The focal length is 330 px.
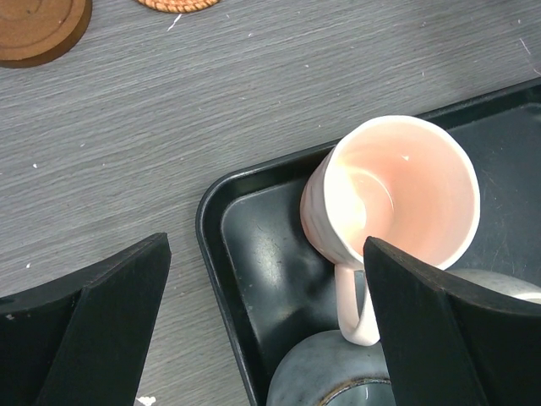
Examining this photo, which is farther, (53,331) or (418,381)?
(418,381)

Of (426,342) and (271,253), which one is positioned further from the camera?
(271,253)

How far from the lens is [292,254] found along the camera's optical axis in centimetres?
25.1

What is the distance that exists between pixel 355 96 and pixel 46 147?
0.24m

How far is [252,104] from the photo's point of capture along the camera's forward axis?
0.872 ft

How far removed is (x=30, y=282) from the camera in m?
0.23

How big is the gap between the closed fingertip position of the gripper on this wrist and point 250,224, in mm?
102

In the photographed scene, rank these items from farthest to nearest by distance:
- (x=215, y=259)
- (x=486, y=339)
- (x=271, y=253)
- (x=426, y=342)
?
(x=271, y=253) > (x=215, y=259) > (x=426, y=342) > (x=486, y=339)

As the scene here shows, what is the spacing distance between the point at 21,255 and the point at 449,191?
287 mm

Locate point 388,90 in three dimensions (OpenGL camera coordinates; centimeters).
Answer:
(10.0, 9.6, -28.0)

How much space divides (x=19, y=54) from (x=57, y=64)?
23 mm

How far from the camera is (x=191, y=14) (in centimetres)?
27.2

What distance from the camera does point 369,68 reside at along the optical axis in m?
0.28

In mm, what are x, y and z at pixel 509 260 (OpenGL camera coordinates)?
(195, -46, -268)

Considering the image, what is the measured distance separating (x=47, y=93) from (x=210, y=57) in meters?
0.13

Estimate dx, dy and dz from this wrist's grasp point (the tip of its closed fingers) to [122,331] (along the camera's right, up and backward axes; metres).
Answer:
(-0.044, -0.023, 0.047)

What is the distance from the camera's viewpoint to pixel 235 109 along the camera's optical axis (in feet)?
0.86

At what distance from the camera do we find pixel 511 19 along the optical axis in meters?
0.30

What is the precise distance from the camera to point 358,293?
0.651 feet

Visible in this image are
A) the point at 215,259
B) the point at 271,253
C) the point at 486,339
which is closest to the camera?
the point at 486,339

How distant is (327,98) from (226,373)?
225mm

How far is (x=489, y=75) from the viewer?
292 millimetres

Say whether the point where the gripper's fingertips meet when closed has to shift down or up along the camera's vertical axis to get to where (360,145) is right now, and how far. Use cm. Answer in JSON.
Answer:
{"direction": "up", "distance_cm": 5.3}

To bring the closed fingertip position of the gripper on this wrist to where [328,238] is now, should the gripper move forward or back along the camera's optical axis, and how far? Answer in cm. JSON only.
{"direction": "forward", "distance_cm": 3.4}

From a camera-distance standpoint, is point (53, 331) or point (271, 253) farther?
point (271, 253)

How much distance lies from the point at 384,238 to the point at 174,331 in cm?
16.9

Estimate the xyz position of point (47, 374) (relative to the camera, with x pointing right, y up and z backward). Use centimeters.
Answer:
(-4.7, -3.6, -6.9)
